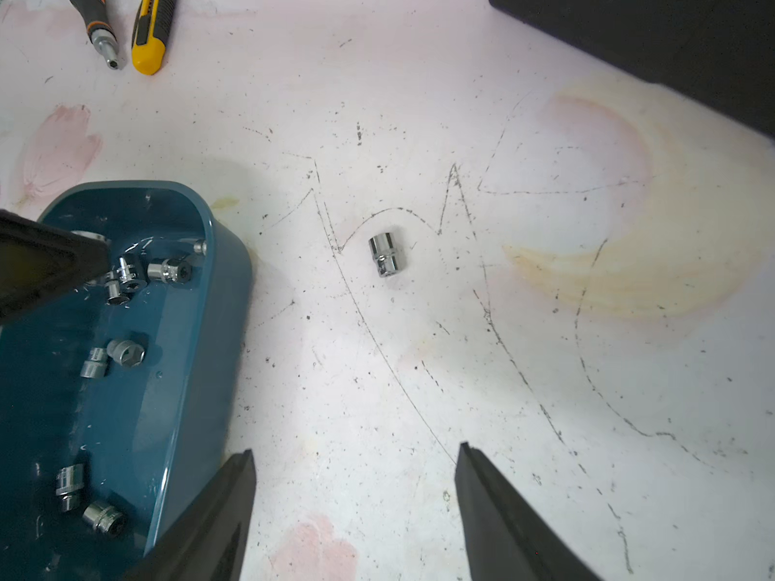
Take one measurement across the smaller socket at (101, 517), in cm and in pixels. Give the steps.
Actual span ≈ 3.0 cm
Opposite edges: (86, 508), (122, 529)
Span in pixels = √((122 − 86)² + (529 − 508)²) = 42 px
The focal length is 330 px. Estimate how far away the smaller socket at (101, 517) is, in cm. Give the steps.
Distance = focal length × actual span ÷ span in pixels = 330 × 3.0 ÷ 42 = 23.6 cm
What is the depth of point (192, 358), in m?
0.181
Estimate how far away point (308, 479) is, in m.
0.217
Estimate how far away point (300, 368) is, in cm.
23.4
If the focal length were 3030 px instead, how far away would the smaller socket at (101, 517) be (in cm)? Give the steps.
Distance = focal length × actual span ÷ span in pixels = 3030 × 3.0 ÷ 42 = 216.4 cm
